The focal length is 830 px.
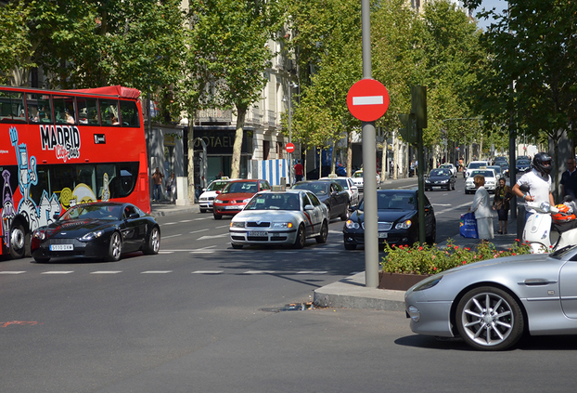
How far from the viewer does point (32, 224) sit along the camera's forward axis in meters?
20.5

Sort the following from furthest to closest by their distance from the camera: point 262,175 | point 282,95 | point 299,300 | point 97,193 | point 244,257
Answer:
1. point 282,95
2. point 262,175
3. point 97,193
4. point 244,257
5. point 299,300

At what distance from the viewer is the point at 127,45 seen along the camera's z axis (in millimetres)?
35449

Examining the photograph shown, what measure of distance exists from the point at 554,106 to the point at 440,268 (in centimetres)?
708

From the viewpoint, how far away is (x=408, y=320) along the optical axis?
936cm

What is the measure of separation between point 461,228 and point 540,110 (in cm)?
295

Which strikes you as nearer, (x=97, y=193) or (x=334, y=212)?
(x=97, y=193)

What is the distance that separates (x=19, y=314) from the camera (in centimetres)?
1056

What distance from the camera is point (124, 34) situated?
37.1 m

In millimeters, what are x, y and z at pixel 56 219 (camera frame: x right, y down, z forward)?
(-5256, 525, 18865)

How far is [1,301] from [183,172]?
44.3 metres

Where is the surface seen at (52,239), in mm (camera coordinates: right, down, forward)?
(-4973, 899, 17568)

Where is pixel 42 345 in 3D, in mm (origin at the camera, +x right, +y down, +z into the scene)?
(-2460, 1482, 8330)

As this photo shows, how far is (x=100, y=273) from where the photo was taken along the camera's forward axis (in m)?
15.6

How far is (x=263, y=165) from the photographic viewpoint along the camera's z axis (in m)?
58.3

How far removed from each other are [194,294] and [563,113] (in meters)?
7.73

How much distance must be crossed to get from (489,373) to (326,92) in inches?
2344

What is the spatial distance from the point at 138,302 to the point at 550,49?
9.06 metres

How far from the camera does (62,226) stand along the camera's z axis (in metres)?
18.0

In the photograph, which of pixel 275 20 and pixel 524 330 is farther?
pixel 275 20

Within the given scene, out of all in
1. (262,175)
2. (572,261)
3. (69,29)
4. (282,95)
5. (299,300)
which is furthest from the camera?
(282,95)

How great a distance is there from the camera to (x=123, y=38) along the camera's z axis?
116 feet

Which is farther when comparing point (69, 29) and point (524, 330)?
point (69, 29)
